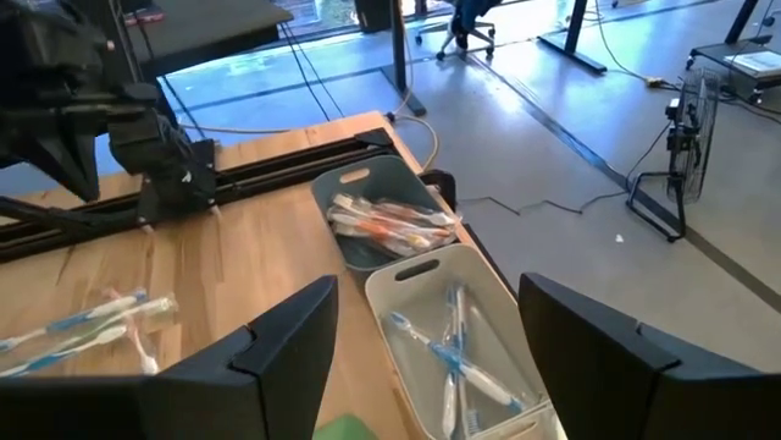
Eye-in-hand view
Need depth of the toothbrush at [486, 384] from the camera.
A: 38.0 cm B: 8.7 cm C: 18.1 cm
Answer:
A
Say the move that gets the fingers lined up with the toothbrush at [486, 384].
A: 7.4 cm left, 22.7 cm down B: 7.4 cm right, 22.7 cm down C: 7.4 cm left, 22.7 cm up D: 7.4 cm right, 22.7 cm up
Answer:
B
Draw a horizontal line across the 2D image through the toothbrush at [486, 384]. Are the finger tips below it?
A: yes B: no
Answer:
B
